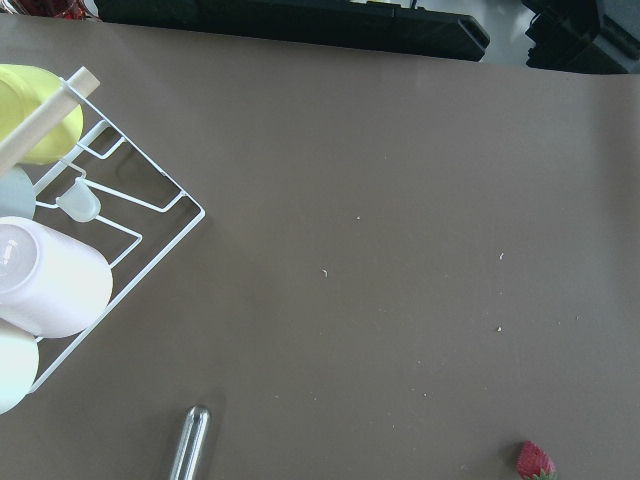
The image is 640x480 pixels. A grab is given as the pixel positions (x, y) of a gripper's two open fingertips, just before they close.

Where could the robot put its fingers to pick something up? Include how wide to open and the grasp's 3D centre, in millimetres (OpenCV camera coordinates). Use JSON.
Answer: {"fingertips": [[95, 175], [120, 200]], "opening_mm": 26, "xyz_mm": [-153, -39, 336]}

